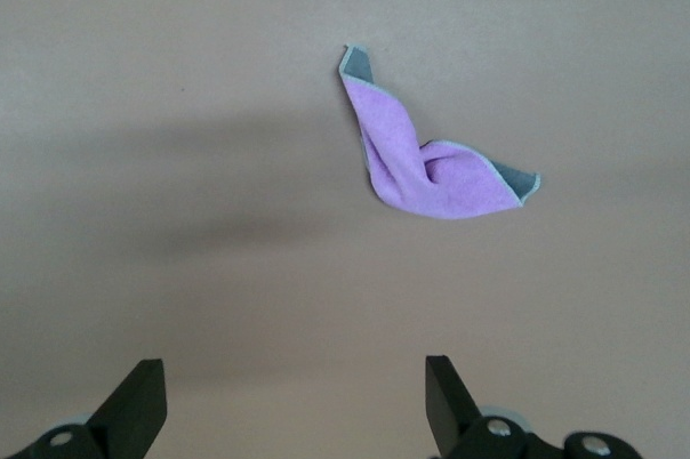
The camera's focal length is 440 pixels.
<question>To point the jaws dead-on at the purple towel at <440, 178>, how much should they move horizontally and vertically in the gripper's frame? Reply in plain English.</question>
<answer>The in-plane displacement from the gripper axis to the purple towel at <440, 178> amounts to 12.7 cm right and 5.1 cm up.</answer>
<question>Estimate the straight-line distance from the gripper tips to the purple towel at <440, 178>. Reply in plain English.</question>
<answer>Right now, the purple towel at <440, 178> is 31.7 cm from the gripper tips.</answer>
